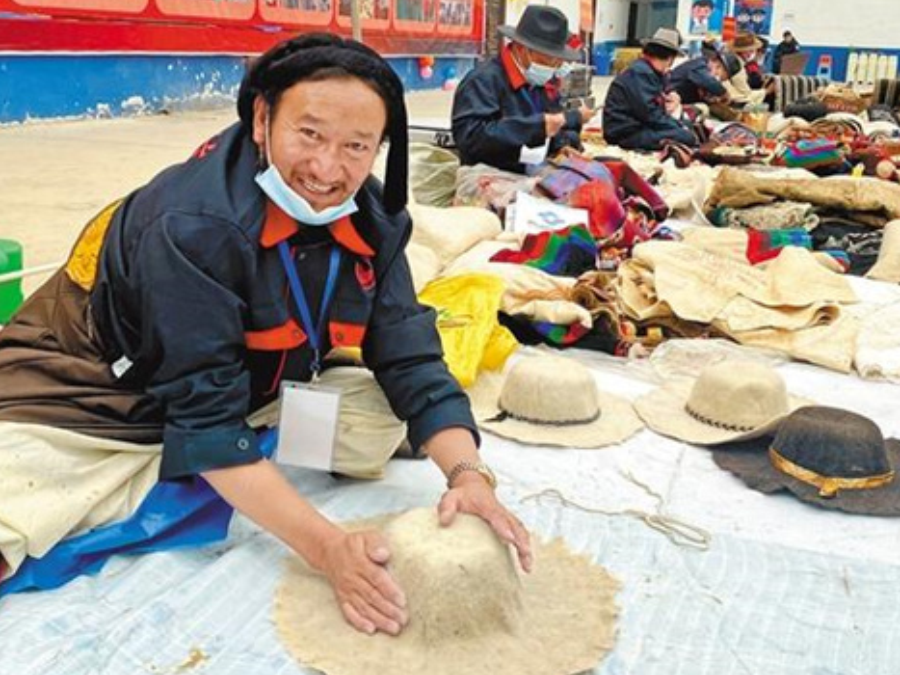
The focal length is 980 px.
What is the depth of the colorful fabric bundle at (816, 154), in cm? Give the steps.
Edges: (779, 157), (844, 152)
Actual size ≈ 37.9 cm
Apparent size = √((844 - 779)² + (157 - 152)²) = 65 px
Distance = focal length × actual size / apparent size = 980 × 37.9 / 65 = 571.4 cm
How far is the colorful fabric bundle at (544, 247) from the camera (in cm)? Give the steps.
Edges: (490, 261), (594, 238)
Actual size ≈ 39.5 cm
Apparent size = √((594 - 490)² + (261 - 238)²) = 107 px
Distance = focal length × actual size / apparent size = 980 × 39.5 / 107 = 361.8 cm
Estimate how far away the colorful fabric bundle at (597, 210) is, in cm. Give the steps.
Edges: (582, 184), (618, 230)
Actual size ≈ 25.3 cm
Apparent size = √((618 - 582)² + (230 - 184)²) = 58 px
Distance = focal length × actual size / apparent size = 980 × 25.3 / 58 = 427.5 cm
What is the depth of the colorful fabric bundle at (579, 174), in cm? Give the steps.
Edges: (535, 188), (607, 167)
Actual size ≈ 33.8 cm
Apparent size = √((607 - 535)² + (188 - 167)²) = 75 px
Distance = focal length × actual size / apparent size = 980 × 33.8 / 75 = 441.7 cm
